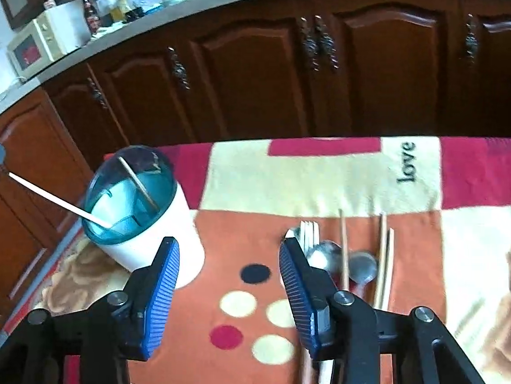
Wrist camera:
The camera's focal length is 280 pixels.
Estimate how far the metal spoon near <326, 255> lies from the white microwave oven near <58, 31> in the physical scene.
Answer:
Somewhere around 149.9 centimetres.
